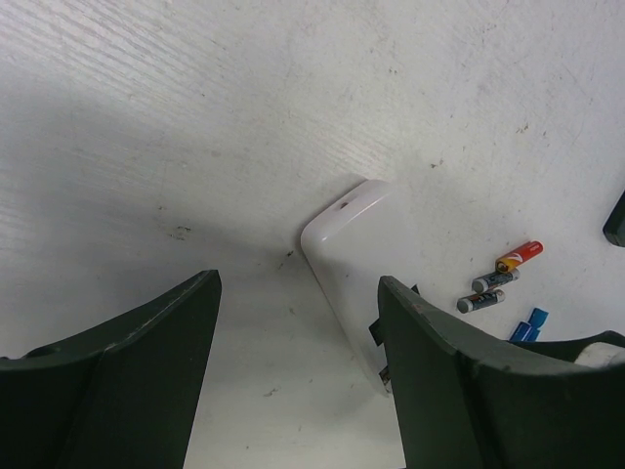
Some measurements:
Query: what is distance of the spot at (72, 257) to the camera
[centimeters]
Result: Roughly 13.7 cm.
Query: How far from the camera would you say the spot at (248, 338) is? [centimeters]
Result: Roughly 18.7 cm.
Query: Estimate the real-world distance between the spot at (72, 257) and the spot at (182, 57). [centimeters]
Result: Roughly 8.1 cm.
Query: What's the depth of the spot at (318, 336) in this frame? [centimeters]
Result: Roughly 21.1 cm.
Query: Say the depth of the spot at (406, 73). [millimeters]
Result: Roughly 187 mm.
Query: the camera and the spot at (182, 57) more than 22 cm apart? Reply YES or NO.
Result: NO.
